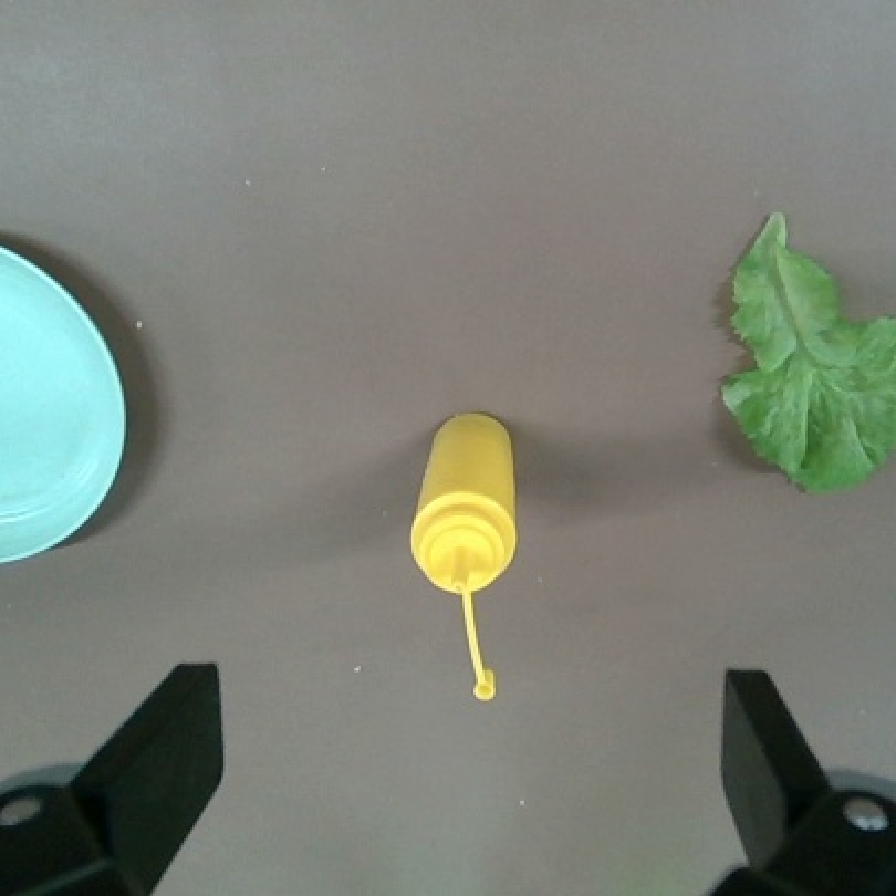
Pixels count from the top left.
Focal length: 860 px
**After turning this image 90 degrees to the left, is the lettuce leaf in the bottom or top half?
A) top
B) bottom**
A

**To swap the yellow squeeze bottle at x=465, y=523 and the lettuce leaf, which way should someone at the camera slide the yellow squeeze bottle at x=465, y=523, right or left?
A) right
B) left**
A

